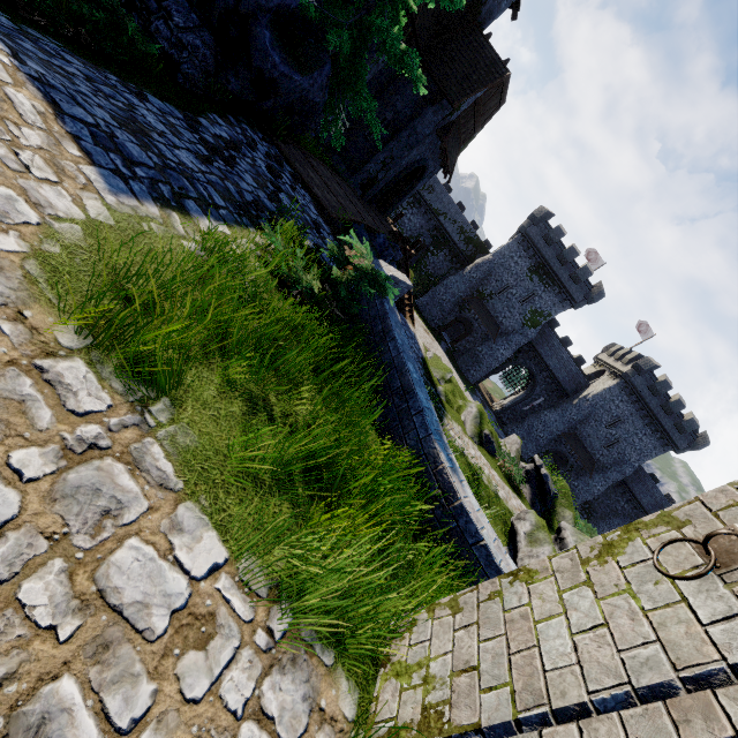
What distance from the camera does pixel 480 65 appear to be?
57.9ft

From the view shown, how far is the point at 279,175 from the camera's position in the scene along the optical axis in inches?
321

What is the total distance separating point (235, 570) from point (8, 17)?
7.78 meters

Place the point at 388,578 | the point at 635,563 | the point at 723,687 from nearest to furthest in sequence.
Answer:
1. the point at 723,687
2. the point at 635,563
3. the point at 388,578

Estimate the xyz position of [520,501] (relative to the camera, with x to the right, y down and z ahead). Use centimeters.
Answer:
(683, 595, 1662)

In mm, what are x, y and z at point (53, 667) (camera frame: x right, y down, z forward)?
(-1176, 1112, 1376)

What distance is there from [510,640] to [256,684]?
1414mm

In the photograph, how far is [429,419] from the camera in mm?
4754

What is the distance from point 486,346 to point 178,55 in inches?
1584

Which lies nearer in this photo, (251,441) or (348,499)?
(251,441)

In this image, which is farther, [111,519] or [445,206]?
[445,206]

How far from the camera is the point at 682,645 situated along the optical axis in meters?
1.60

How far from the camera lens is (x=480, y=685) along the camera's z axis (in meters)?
2.01

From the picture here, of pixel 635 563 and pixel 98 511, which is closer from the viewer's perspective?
pixel 98 511

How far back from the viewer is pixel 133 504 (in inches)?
75.7

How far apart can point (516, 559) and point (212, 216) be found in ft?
38.0

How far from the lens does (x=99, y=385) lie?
7.10ft

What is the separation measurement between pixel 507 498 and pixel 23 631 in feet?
53.4

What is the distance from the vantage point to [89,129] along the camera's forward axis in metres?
3.50

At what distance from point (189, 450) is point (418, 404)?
3079 millimetres

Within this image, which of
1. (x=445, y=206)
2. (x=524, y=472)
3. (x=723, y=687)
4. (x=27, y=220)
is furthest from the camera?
(x=445, y=206)

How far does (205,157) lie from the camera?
217 inches

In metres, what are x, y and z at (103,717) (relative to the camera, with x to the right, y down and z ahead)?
(-1.01, 1.33, 1.40)
